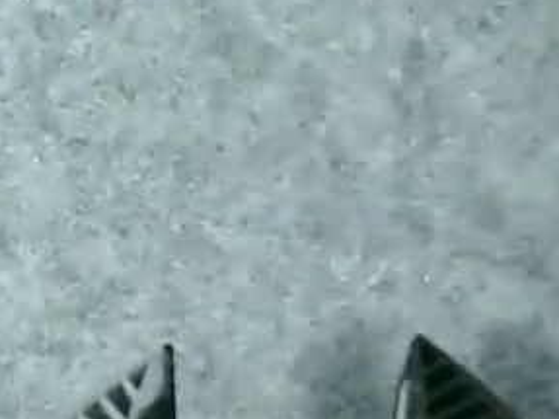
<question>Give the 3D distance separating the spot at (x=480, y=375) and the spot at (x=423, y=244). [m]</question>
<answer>0.022 m</answer>
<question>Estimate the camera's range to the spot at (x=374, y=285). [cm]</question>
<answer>14.2 cm</answer>
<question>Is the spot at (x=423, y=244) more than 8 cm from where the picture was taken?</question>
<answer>Yes</answer>
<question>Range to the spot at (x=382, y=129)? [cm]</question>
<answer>14.4 cm</answer>
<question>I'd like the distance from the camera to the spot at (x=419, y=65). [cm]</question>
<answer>14.4 cm</answer>
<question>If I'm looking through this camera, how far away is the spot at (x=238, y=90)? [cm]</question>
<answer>14.8 cm</answer>
